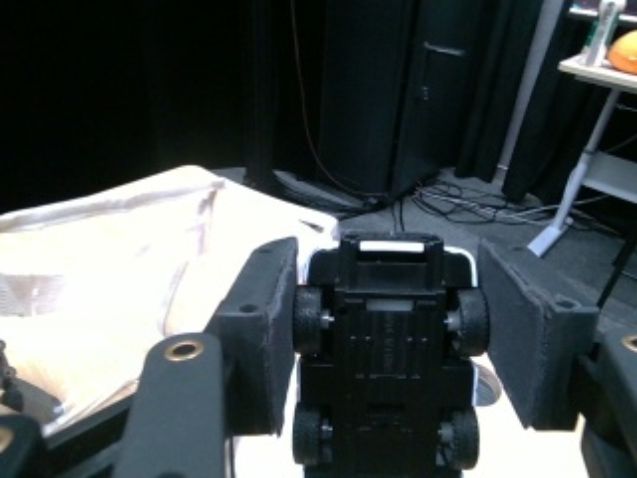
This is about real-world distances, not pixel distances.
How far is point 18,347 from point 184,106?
40.66 inches

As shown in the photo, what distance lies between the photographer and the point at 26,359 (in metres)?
0.395

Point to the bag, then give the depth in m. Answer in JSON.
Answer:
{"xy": [80, 259], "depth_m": 0.275}

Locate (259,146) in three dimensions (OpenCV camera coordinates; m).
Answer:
(-0.206, -0.331, 1.566)

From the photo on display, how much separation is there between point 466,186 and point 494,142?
230 mm

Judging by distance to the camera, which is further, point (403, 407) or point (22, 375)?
point (22, 375)

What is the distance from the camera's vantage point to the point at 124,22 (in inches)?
41.61

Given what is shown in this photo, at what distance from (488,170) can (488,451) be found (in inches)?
72.36

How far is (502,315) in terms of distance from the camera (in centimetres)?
8.3

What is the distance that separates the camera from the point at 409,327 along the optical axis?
0.296ft

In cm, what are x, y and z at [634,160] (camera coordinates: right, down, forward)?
(116.4, -29.1, 150.1)

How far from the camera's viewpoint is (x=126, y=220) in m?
0.286

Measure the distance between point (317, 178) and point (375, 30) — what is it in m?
0.580

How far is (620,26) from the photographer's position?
4.612 feet

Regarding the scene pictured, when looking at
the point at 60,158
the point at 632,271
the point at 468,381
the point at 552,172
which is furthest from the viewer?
the point at 552,172

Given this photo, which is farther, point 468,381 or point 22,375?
point 22,375

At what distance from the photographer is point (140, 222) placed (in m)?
0.300

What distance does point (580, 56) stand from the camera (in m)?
1.210
